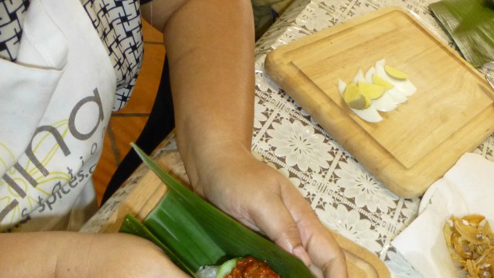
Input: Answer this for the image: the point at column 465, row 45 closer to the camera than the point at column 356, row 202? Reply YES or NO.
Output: NO
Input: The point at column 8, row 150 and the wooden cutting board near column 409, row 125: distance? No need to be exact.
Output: About 42 cm.
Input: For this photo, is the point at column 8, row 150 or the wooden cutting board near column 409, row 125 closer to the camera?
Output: Looks like the point at column 8, row 150.
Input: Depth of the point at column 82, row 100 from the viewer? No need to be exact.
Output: About 47 cm from the camera.
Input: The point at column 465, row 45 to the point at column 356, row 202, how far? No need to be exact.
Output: The distance is about 33 cm.
